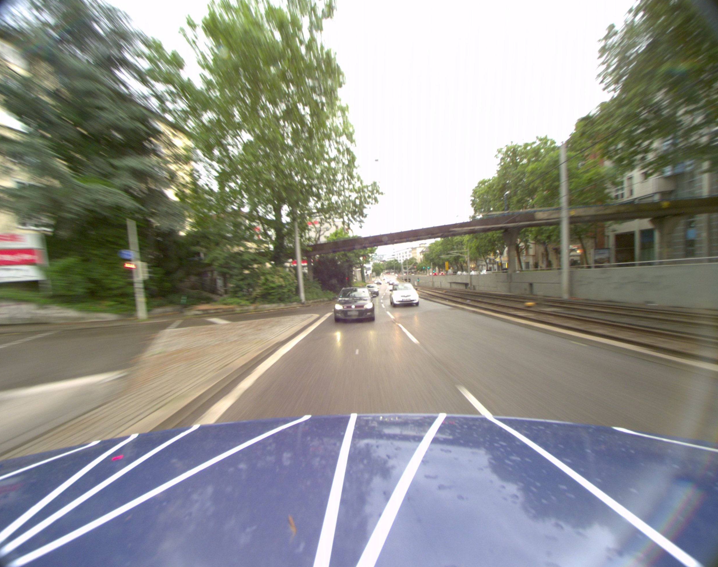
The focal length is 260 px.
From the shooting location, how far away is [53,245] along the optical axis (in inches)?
514

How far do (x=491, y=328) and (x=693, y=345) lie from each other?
4.28 meters

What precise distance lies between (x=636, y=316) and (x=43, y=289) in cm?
2667

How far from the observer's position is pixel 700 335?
285 inches

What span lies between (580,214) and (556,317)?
16311mm

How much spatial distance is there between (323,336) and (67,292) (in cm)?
1332

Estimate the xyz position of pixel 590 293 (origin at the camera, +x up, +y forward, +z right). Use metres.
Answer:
(-0.54, 15.36, 13.34)

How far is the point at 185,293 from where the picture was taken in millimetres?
19979

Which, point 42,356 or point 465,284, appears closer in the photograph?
point 42,356

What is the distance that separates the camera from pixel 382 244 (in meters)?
24.0

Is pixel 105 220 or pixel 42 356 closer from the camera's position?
pixel 42 356

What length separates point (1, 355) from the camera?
7044mm

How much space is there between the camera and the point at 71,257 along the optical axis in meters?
13.1

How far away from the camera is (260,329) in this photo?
362 inches

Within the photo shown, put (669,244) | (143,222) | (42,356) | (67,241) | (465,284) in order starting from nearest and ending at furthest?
(42,356) < (67,241) < (143,222) < (669,244) < (465,284)

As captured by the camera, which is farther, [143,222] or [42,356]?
[143,222]

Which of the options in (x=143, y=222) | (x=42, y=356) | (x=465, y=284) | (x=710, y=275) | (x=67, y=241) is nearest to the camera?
(x=42, y=356)

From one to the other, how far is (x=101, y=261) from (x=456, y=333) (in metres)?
18.4

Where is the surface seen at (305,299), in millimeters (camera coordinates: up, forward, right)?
(-1240, 20857, -4298)

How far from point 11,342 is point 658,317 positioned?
76.3ft

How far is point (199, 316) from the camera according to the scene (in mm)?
14542

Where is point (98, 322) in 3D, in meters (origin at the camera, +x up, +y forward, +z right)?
(-1.94, 12.96, -13.09)

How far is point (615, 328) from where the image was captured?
29.2 ft
